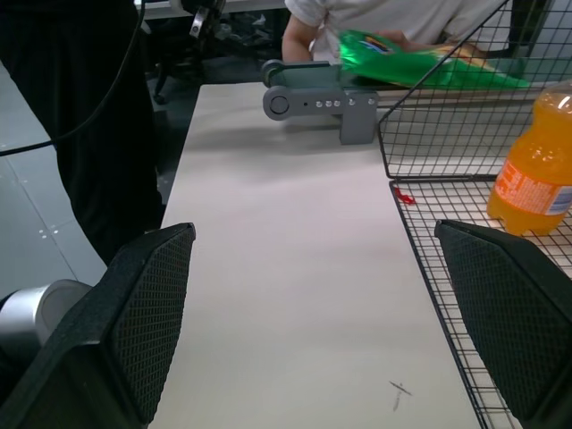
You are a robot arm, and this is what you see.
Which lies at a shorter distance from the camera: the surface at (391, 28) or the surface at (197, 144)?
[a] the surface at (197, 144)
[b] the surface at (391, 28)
[a]
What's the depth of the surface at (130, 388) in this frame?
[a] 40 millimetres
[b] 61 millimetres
[b]
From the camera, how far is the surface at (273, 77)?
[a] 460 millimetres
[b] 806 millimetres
[a]
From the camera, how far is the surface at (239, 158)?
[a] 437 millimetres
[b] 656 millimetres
[a]
